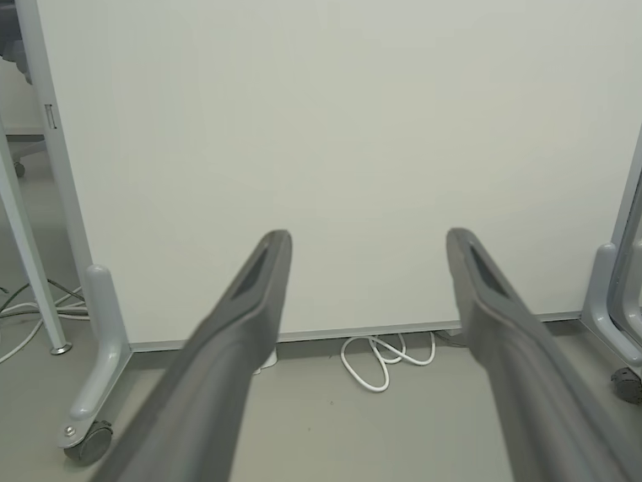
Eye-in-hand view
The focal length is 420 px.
> What's the spatial distance between the spot at pixel x=115, y=480 and the white partition @ x=348, y=89 (cm)?
63.4 centimeters
> Where along the depth axis is the white partition @ x=348, y=89, counting from the camera (cm)?
62.9 centimeters
> Please report the distance between the lens and the spot at pixel x=115, y=480. Measure in cm.
5.8 centimeters
> How much distance separates the camera from the spot at pixel x=520, y=34 (cm)?
58.8 centimeters
> For this image, determine the depth of the spot at pixel x=162, y=78. Measure in cm.
62.5 centimeters
